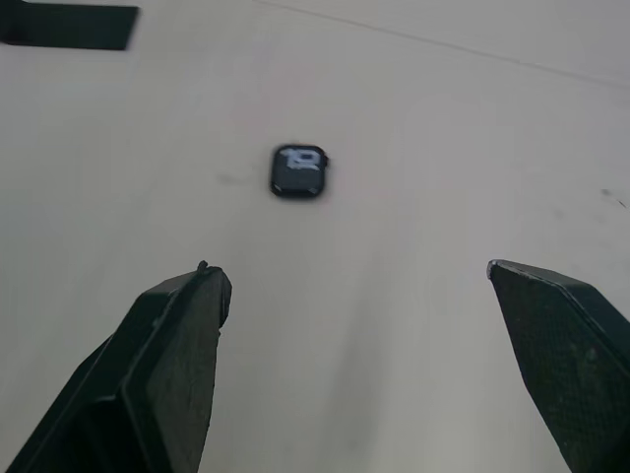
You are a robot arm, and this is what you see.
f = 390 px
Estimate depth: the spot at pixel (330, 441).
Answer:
From the viewpoint of this photo, the spot at pixel (330, 441) is 0.160 meters away.
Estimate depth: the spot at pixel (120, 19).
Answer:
From the viewpoint of this photo, the spot at pixel (120, 19) is 0.322 meters away.
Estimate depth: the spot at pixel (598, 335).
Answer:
From the viewpoint of this photo, the spot at pixel (598, 335) is 0.061 meters away.
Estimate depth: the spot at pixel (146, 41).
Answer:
From the viewpoint of this photo, the spot at pixel (146, 41) is 0.310 meters away.
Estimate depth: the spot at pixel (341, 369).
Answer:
From the viewpoint of this photo, the spot at pixel (341, 369) is 0.182 meters away.
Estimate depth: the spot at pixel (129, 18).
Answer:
From the viewpoint of this photo, the spot at pixel (129, 18) is 0.322 meters away.
